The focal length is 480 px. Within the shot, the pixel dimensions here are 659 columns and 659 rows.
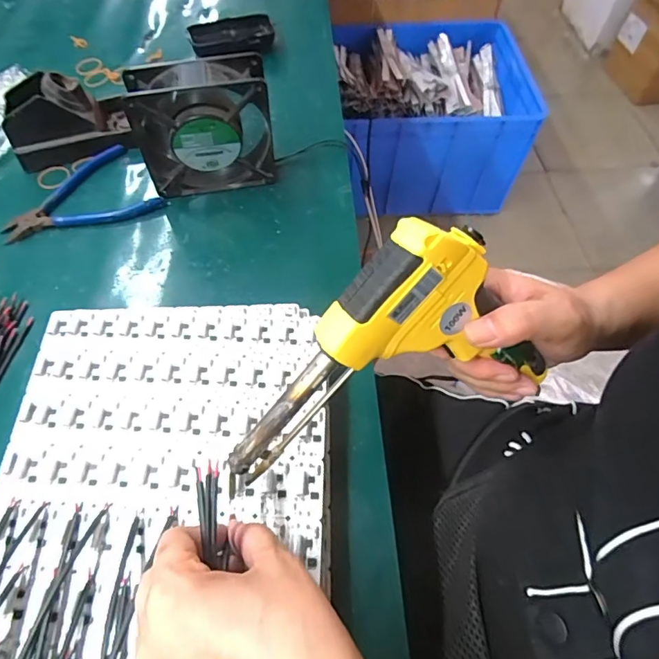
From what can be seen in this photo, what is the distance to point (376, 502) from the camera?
323mm

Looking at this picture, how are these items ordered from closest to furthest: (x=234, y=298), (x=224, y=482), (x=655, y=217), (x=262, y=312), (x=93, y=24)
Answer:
(x=224, y=482), (x=262, y=312), (x=234, y=298), (x=93, y=24), (x=655, y=217)

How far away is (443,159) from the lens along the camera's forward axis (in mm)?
1340

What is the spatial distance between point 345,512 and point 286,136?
1.265ft

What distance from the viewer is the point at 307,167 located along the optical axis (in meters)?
0.486

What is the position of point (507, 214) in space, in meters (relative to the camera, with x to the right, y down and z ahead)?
(0.598, -0.395, 1.637)

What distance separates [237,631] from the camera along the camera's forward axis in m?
0.184

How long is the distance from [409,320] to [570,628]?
0.586 ft

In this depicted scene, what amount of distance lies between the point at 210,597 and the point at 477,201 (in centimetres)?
150.4

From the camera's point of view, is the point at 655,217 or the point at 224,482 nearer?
the point at 224,482

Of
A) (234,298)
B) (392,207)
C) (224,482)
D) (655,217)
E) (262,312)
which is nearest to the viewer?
(224,482)

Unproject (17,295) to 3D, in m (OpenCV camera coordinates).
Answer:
(-0.271, -0.029, 0.393)

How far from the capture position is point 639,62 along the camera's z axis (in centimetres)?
185.4

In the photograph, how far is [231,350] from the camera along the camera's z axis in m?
0.339

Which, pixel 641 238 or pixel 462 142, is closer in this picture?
pixel 462 142

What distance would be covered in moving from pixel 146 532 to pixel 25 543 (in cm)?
7.0

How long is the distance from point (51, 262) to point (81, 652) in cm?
31.4

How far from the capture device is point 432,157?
137.2cm

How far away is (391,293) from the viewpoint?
0.752ft

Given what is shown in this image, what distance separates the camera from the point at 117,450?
0.988 ft

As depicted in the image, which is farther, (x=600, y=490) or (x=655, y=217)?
(x=655, y=217)

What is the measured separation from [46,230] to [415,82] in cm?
129.2

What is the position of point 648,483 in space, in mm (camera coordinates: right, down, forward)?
(125, 60, 202)
